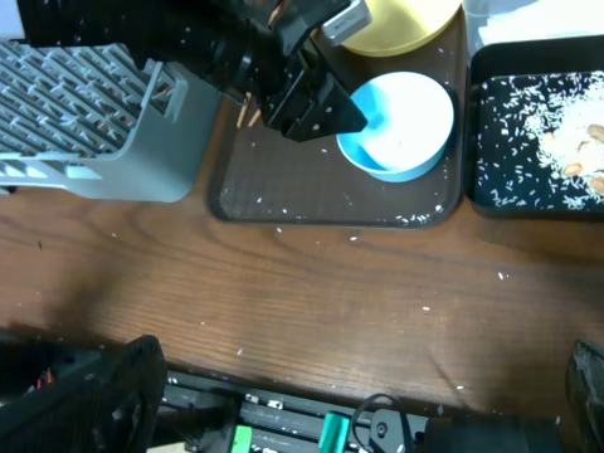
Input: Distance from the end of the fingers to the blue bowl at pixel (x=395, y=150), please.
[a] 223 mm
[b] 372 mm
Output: b
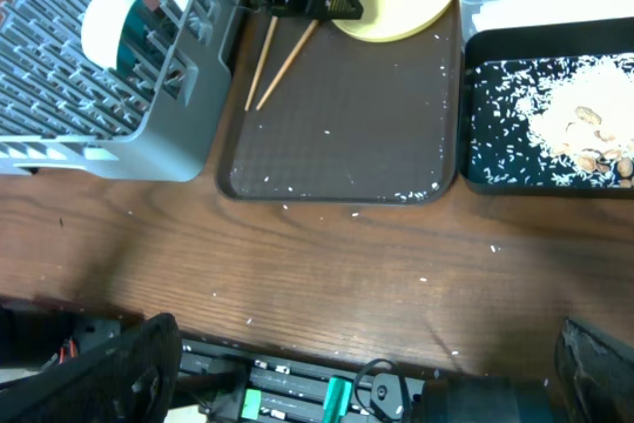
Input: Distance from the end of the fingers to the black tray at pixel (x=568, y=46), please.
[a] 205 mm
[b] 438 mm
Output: b
